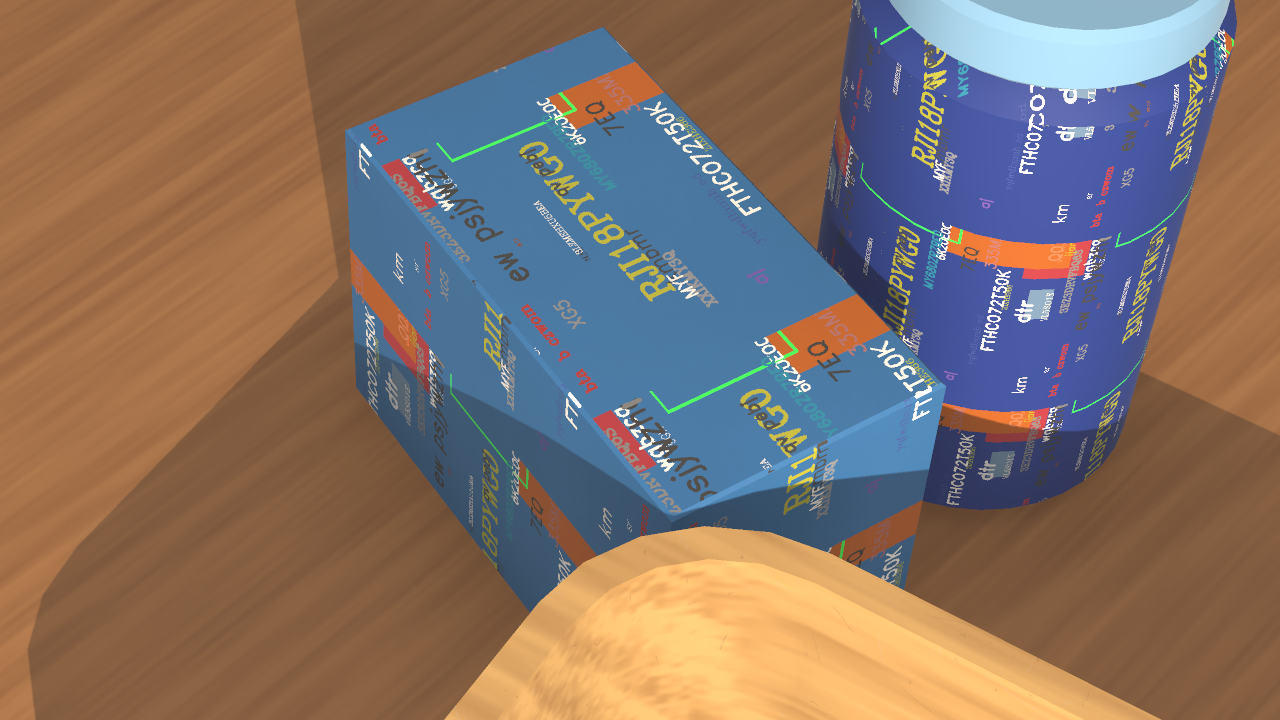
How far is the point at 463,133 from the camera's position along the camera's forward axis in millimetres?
554

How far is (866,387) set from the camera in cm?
51.2

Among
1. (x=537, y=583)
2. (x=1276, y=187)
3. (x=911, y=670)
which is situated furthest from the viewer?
(x=1276, y=187)

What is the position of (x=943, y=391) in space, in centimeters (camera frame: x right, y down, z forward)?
(5.9, 0.6, 51.6)

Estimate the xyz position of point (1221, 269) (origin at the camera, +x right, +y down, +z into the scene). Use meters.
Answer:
(0.143, -0.022, 0.655)

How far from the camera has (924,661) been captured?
475 millimetres

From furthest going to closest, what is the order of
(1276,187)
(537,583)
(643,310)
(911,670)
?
(1276,187) > (537,583) > (643,310) > (911,670)

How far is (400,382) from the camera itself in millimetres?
587

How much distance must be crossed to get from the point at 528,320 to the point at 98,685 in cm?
12.5

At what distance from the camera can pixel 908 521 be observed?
1.784 ft

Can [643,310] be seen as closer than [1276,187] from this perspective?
Yes

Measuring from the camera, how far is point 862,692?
49.1 cm

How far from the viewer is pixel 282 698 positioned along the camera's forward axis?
557 millimetres

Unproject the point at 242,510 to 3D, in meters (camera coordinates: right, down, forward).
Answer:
(-0.088, 0.033, 0.590)

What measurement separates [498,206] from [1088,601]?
15.9 cm

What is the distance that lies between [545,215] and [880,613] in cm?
11.7

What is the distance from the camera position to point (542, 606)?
471mm

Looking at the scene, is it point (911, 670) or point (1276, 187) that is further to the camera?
point (1276, 187)

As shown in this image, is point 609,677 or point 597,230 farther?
point 597,230

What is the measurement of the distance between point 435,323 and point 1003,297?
0.385ft

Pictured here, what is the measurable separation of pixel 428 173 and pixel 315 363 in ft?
0.295

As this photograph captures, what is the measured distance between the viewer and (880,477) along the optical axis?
52.4 centimetres

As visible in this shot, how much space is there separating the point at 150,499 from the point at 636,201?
0.439ft
